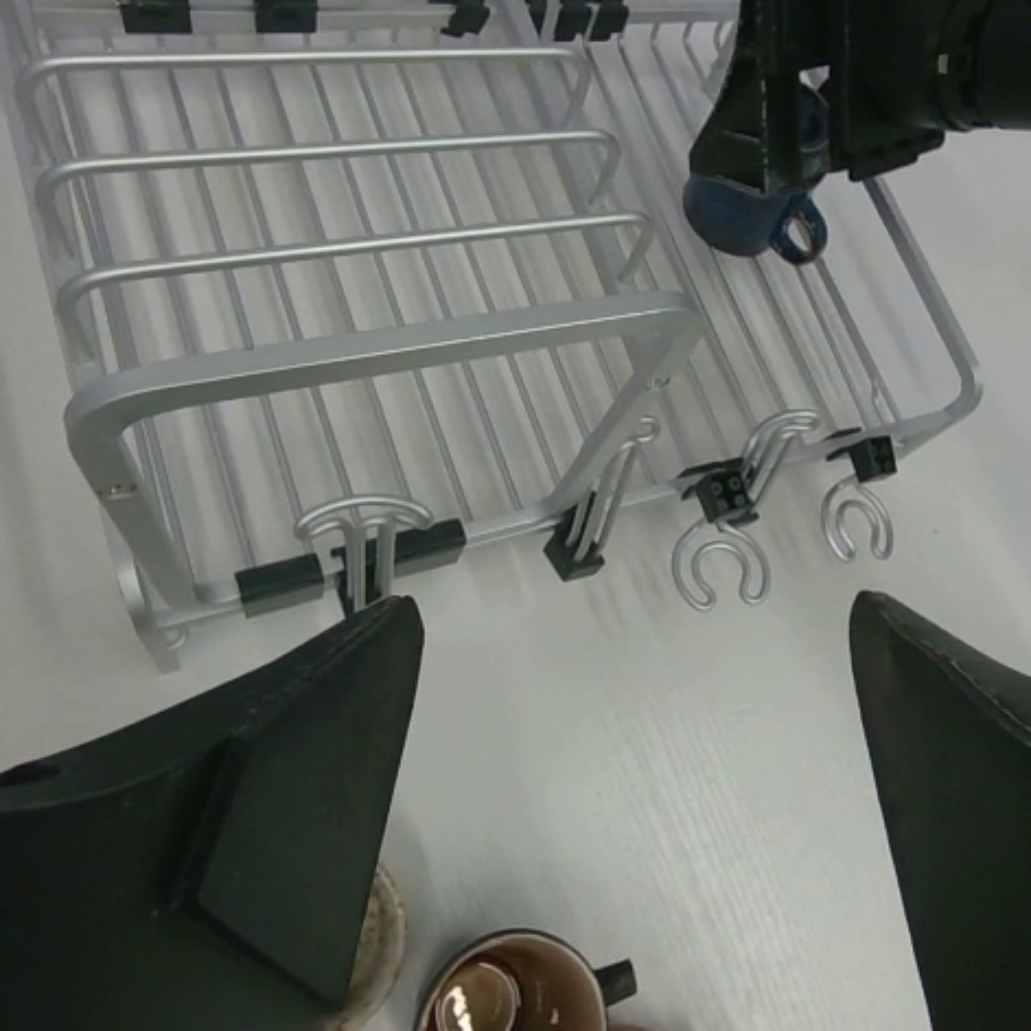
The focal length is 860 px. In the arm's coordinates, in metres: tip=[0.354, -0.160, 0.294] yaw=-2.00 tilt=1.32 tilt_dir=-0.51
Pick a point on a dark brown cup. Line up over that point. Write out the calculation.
Dark brown cup: pixel (519, 977)
Spot straight below the gripper: (447, 794)
Gap right in the image: about 0.034 m
Gap up in the image: about -0.074 m
Image right, in the arm's axes = (cos(yaw), sin(yaw)) = (cos(-2.00), sin(-2.00)) = (-0.416, -0.909)
Image up, in the arm's axes = (-sin(yaw), cos(yaw)) = (0.909, -0.416)
Move = gap right * image right + gap up * image up = 0.034 * (-0.416, -0.909) + (-0.074) * (0.909, -0.416) = (-0.081, 0.000) m
Goal = tip + move = (0.354, -0.160) + (-0.081, 0.000) = (0.273, -0.160) m
Distance to move = sqrt((-0.081)^2 + 0.000^2) = 0.081 m
Lined up before moving (within 0.02 m)? 0.081 >= 0.02, so no
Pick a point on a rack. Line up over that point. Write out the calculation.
Rack: pixel (364, 416)
Spot straight below the gripper: (447, 794)
Gap right in the image: about -0.060 m
Gap up in the image: about 0.180 m
Image right, in the arm's axes = (cos(yaw), sin(yaw)) = (cos(-2.00), sin(-2.00)) = (-0.416, -0.909)
Image up, in the arm's axes = (-sin(yaw), cos(yaw)) = (0.909, -0.416)
Move = gap right * image right + gap up * image up = -0.060 * (-0.416, -0.909) + 0.180 * (0.909, -0.416) = (0.189, -0.020) m
Goal = tip + move = (0.354, -0.160) + (0.189, -0.020) = (0.543, -0.180) m
Distance to move = sqrt(0.189^2 + (-0.020)^2) = 0.190 m
Lined up before moving (within 0.02 m)? 0.190 >= 0.02, so no
